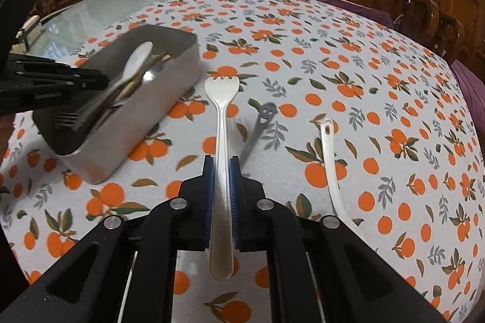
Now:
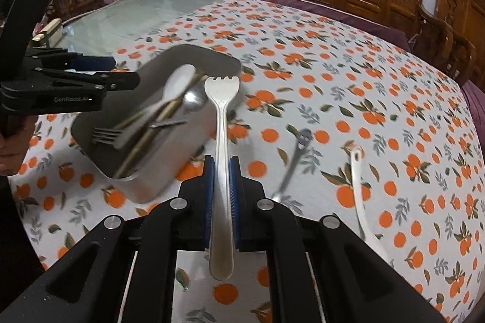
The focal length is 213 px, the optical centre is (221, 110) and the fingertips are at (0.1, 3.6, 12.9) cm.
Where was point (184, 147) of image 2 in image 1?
[137, 125]
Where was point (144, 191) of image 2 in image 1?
[98, 172]
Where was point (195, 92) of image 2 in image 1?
[153, 70]
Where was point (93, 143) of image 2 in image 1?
[56, 128]
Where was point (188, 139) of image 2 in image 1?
[141, 116]
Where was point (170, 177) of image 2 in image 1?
[122, 156]
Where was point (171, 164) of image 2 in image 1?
[123, 143]
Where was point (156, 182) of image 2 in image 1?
[109, 162]
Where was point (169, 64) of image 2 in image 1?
[130, 46]
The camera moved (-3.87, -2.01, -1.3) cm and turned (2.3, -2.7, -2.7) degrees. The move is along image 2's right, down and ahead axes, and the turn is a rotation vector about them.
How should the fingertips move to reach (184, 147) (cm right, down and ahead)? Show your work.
In image 1: (137, 125)
Lens distortion: too large to triangulate
Depth ≈ 20.9 cm
Right of the camera = (x - centre x) × depth / focal length = (184 - 221) × 20.9 / 213 = -3.6 cm
Down from the camera = (y - centre y) × depth / focal length = (147 - 110) × 20.9 / 213 = 3.6 cm
Offset = (right, down, depth) - fingertips = (-3.6, 3.6, 20.9) - (0.1, 3.6, 12.9) = (-3.7, 0.0, 8.0) cm
Between the fingers? no
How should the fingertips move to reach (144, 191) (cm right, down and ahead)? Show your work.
In image 1: (98, 172)
Lens distortion: too large to triangulate
Depth ≈ 17.9 cm
Right of the camera ≈ -7.1 cm
Down from the camera ≈ 7.6 cm
Offset = (right, down, depth) - fingertips = (-7.1, 7.6, 17.9) - (0.1, 3.6, 12.9) = (-7.2, 4.0, 5.0) cm
Between the fingers? no
